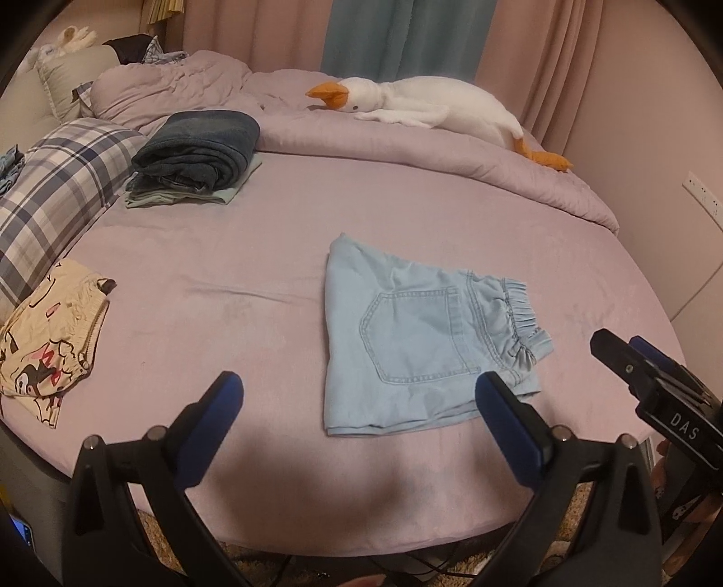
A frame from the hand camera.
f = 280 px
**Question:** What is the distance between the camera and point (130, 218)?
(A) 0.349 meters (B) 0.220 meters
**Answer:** A

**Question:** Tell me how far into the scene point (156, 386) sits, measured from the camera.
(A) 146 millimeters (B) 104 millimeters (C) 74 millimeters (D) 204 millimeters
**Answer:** D

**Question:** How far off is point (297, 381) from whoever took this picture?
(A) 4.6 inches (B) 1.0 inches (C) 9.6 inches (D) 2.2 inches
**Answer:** C

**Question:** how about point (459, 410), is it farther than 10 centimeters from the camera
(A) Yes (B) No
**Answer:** A

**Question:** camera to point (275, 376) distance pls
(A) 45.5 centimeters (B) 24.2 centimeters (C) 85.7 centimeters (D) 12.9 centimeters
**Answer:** B

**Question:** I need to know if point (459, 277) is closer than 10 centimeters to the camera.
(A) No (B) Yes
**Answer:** A

